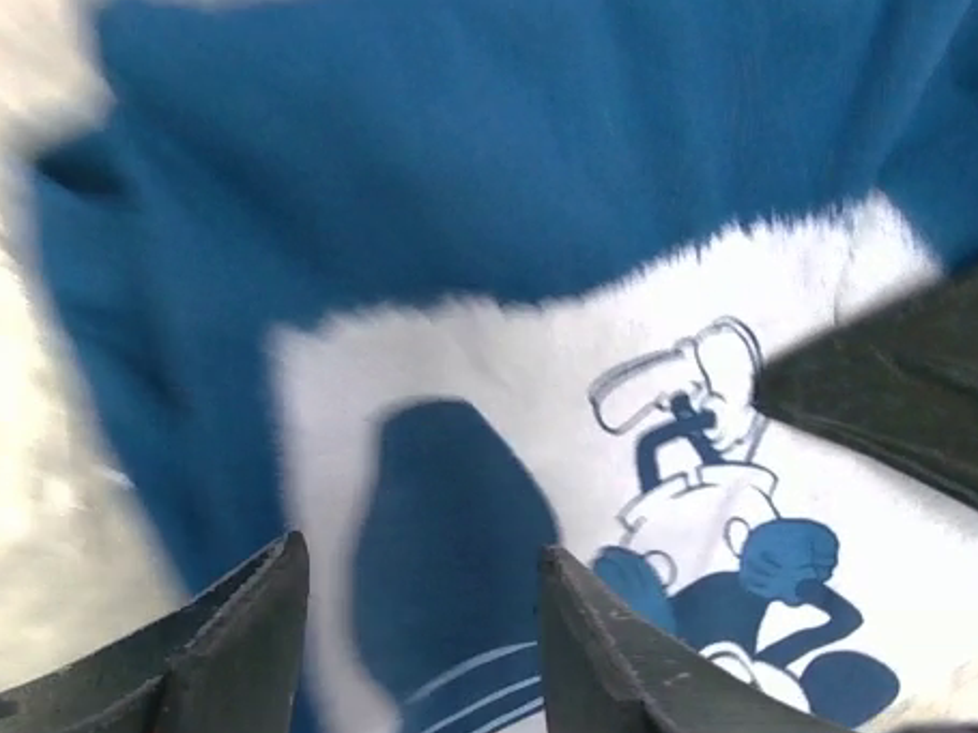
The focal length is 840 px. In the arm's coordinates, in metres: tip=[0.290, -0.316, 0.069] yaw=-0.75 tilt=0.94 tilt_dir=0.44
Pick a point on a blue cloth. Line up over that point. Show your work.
Blue cloth: at (521, 132)
Going straight down, the gripper lands at: (336, 533)
Offset right in the picture: about 0.042 m
Offset up in the picture: about 0.093 m
Picture right, in the arm's axes = (cos(yaw), sin(yaw)) = (cos(-0.75), sin(-0.75)) = (0.732, -0.682)
Picture up, in the arm's axes = (-sin(yaw), cos(yaw)) = (0.682, 0.732)
Move = offset right * picture right + offset up * picture up = 0.042 * (0.732, -0.682) + 0.093 * (0.682, 0.732) = (0.094, 0.039) m
Goal = tip + move = (0.290, -0.316) + (0.094, 0.039) = (0.384, -0.277) m
Length of the move = sqrt(0.094^2 + 0.039^2) = 0.102 m
Already lined up (within 0.02 m)? 0.102 >= 0.02, so no
